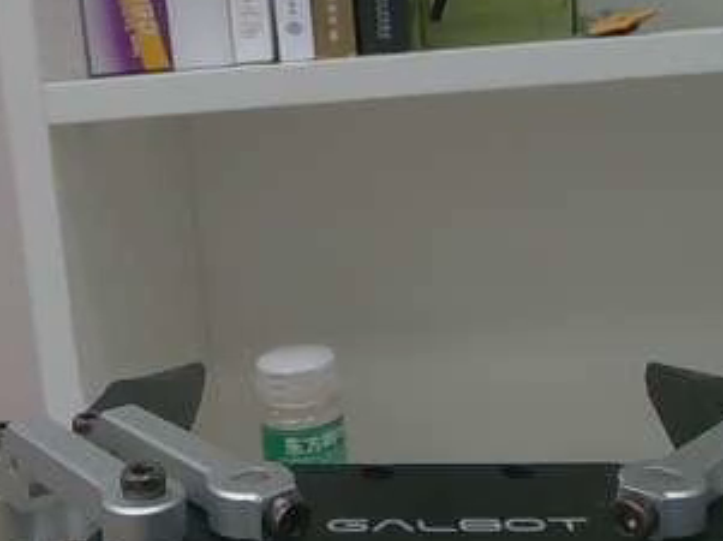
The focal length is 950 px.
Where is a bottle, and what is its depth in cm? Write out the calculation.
Pixel: (296, 390)
Edges: (265, 410), (339, 402)
Apparent size = sqrt((339 - 265)^2 + (410 - 402)^2) = 74 px
Actual size: about 3.6 cm
Depth = focal length * actual size / apparent size = 950 * 3.6 / 74 = 46.2 cm
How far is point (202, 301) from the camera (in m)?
0.671
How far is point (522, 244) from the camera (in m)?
0.659
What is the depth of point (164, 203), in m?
0.592
